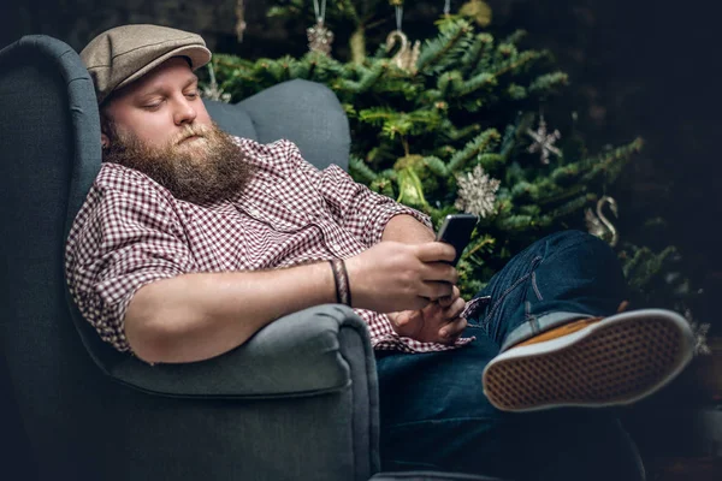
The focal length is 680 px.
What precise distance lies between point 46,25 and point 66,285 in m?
1.81

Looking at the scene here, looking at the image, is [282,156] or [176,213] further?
[282,156]

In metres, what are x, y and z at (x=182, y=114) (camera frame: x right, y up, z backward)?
(-0.38, 0.27, -1.44)

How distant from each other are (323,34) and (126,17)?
94 cm

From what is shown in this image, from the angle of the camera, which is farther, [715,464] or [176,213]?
[715,464]

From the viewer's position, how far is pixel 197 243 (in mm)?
1239

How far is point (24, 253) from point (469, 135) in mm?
1506

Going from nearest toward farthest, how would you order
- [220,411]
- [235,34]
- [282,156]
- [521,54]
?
[220,411] → [282,156] → [521,54] → [235,34]

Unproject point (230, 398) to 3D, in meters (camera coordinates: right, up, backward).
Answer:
(-0.20, -0.24, -1.02)

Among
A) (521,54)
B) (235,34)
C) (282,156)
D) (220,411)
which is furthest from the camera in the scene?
(235,34)

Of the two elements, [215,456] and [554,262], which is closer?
[215,456]

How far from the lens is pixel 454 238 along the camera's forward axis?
1.09 m

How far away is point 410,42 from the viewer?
2539mm

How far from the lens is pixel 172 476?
1084 mm

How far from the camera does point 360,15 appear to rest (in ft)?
7.82

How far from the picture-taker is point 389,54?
2.32m

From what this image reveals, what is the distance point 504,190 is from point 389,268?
124cm

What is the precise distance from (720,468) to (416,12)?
1884mm

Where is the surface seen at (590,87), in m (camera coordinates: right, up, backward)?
(1.02, 0.68, -3.03)

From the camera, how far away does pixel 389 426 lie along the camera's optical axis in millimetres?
1090

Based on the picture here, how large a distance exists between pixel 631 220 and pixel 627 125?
2.19 feet

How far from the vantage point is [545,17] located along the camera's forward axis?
291cm

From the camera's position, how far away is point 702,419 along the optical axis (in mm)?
1840
